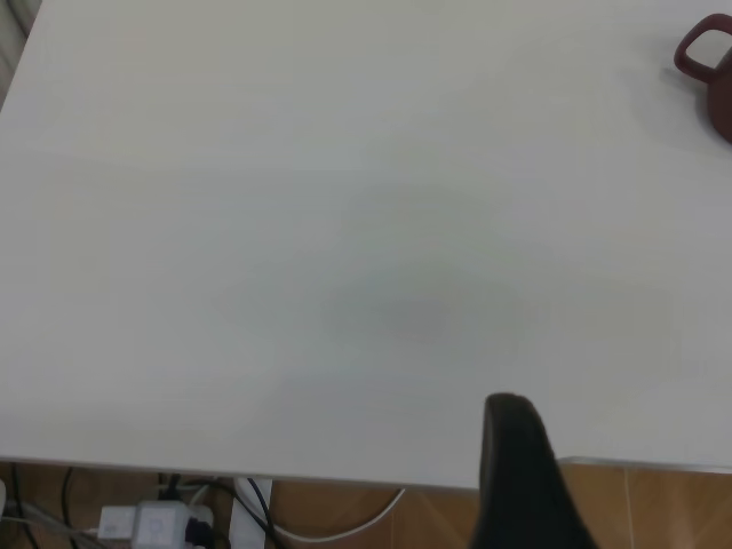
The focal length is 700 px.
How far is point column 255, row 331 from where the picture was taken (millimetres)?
492
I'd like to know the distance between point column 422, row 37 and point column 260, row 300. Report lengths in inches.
10.9
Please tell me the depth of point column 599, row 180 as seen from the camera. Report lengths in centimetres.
54.6
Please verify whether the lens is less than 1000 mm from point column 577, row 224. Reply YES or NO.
YES
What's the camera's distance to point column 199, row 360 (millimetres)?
482
